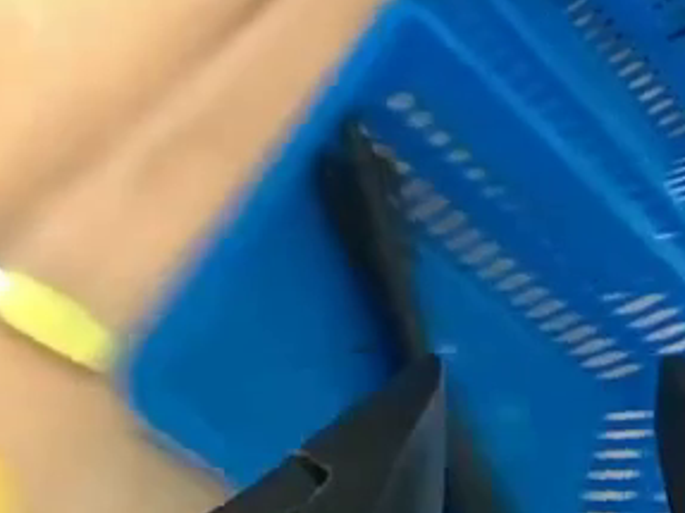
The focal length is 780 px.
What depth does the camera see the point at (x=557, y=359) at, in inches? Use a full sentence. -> The distance between the lens and the point at (x=557, y=359) is 9.5in.
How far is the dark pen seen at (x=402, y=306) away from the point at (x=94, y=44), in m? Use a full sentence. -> distance from the dark pen seen at (x=402, y=306) to the point at (x=94, y=44) is roughly 0.099m
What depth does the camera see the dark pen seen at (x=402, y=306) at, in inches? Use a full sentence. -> From the lens, the dark pen seen at (x=402, y=306) is about 8.1in away.
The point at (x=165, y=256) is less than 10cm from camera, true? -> No.
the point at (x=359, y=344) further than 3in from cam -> Yes.
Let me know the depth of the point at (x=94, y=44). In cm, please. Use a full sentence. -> Along the camera's viewing axis, the point at (x=94, y=44) is 20.1cm out.
